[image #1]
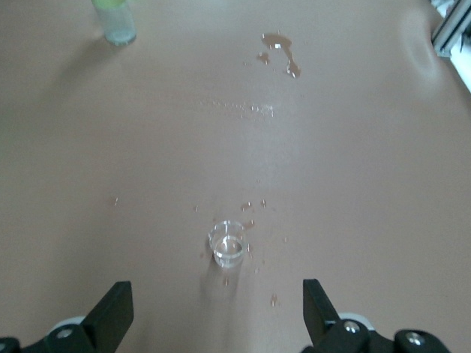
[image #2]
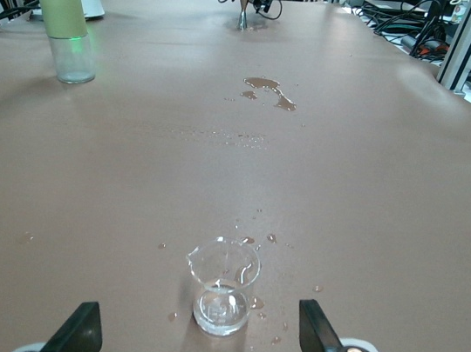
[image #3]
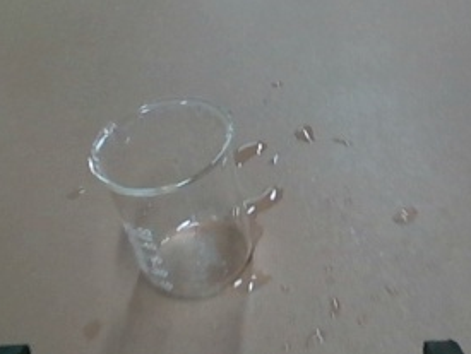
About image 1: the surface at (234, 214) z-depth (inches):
18.1
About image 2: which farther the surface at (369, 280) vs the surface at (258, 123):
surface at (258, 123)
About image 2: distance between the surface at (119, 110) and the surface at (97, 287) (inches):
14.0
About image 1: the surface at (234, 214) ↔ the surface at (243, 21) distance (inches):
21.7
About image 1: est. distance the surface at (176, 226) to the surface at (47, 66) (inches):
19.7
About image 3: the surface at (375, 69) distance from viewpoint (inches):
13.3
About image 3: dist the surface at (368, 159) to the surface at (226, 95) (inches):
3.6
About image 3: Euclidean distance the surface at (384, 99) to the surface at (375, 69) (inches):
1.0
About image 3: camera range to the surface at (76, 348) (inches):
10.0
